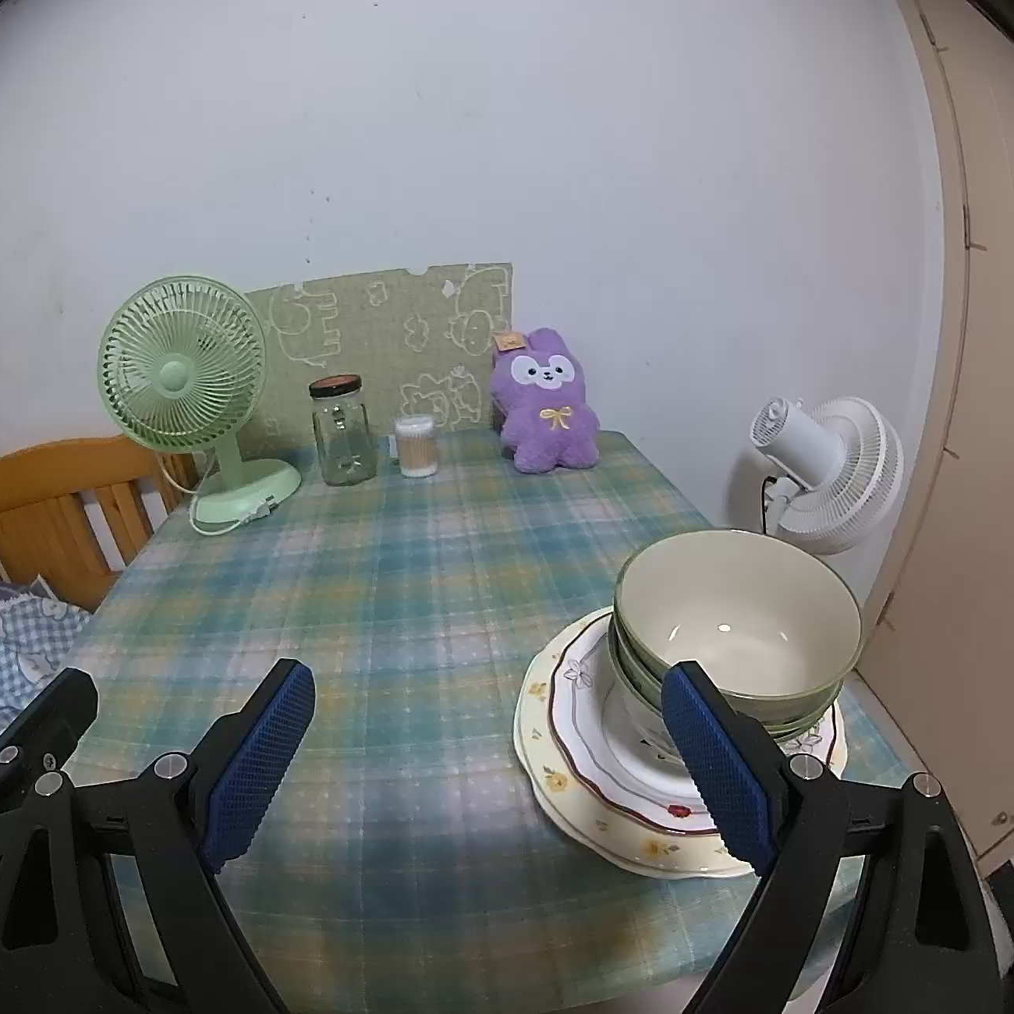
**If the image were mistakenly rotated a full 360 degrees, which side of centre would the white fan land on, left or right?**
right

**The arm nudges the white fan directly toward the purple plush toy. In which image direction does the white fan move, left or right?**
left

